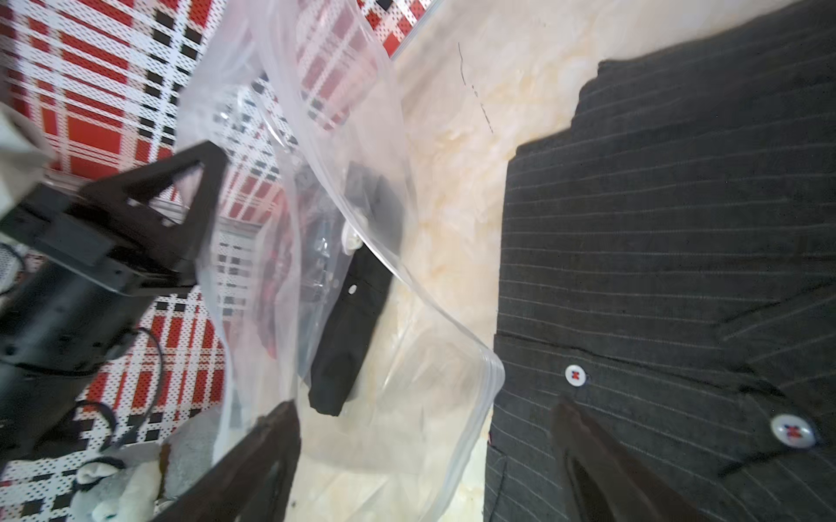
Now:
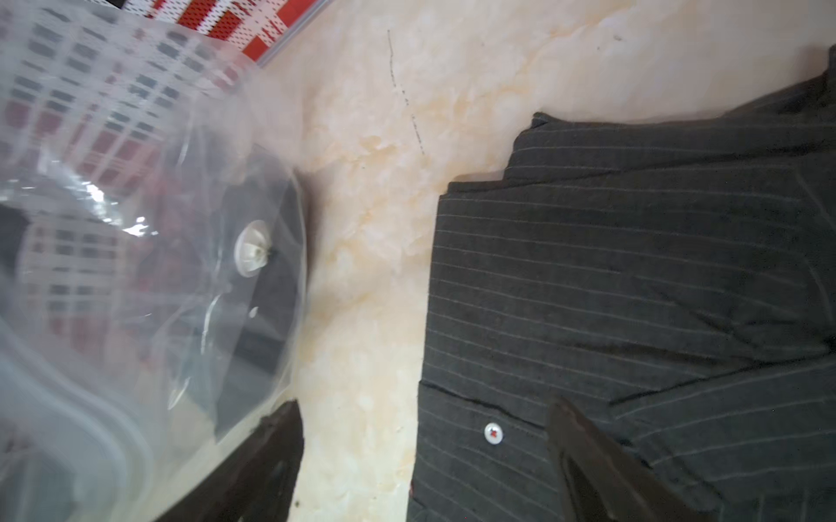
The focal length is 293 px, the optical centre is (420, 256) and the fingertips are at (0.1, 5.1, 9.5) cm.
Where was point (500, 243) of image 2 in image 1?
[571, 185]
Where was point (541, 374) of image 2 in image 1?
[626, 307]
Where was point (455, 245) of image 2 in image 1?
[525, 199]
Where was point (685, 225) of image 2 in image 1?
[786, 110]
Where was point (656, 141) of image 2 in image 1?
[740, 39]
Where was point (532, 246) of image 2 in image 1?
[605, 179]
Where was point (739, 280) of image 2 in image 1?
out of view
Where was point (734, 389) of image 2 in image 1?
out of view
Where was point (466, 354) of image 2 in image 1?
[541, 297]
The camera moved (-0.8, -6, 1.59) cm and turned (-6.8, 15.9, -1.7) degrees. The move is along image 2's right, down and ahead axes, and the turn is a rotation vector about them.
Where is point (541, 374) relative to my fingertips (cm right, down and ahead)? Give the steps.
In image 1: (626, 307)
Lens distortion: small
With the camera's turn undone = (626, 307) rotated by (6.8, -15.9, 1.7) degrees = (519, 271)
Shift in y = 271 - 374 = -103 px
Pixels from centre = 271 - 256 = 15 px
Depth = (focal length * move down - pixels from centre * move ahead) / shift = (293 * (-6) - 15 * 1.59) / (-103) = (-1758 - 23.85) / (-103) = -1781.85 / (-103) = 17.3 cm
Right of the camera ≈ 7.2 cm
Down from the camera ≈ 6.5 cm
Offset = (right, down, depth) - fingertips = (7.2, 6.5, 17.3) - (0.1, 5.1, 9.5) = (7.1, 1.4, 7.8) cm
Between the fingers? no
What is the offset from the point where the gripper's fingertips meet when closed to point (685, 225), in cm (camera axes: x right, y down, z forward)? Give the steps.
In image 1: (786, 110)
Lens distortion: small
With the camera's turn undone = (786, 110) rotated by (6.8, -15.9, 1.7) degrees = (645, 115)
Shift in y = 115 - 225 = -110 px
Pixels from centre = 115 - 256 = -141 px
Depth = (focal length * move down - pixels from centre * move ahead) / shift = (293 * (-6) - (-141) * 1.59) / (-110) = (-1758 - (-224.19)) / (-110) = -1533.81 / (-110) = 13.9 cm
Right of the camera = (x - centre x) * depth / focal length = (685 - 420) * 13.9 / 293 = 12.6 cm
Down from the camera = (y - centre y) * depth / focal length = (225 - 256) * 13.9 / 293 = -1.5 cm
Offset = (right, down, depth) - fingertips = (12.6, -1.5, 13.9) - (0.1, 5.1, 9.5) = (12.5, -6.6, 4.4) cm
Between the fingers? no
